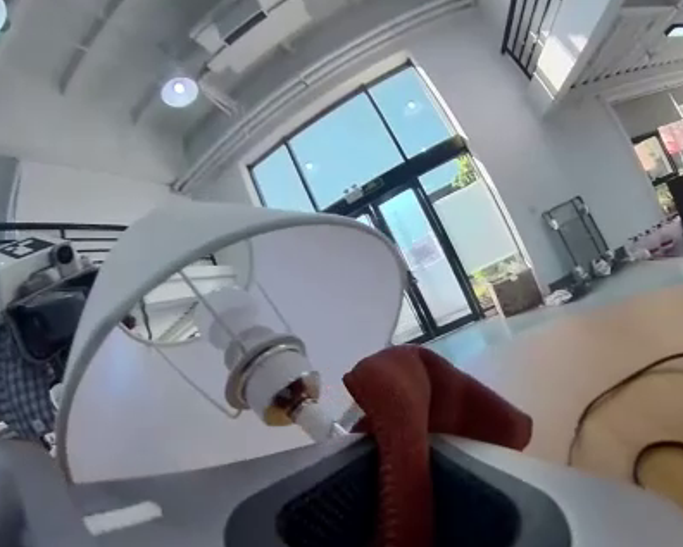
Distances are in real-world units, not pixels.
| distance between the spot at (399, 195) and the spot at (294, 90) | 2.38m |
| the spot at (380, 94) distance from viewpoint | 3.82m |
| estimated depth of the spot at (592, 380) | 0.20m |
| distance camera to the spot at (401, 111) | 3.69m |
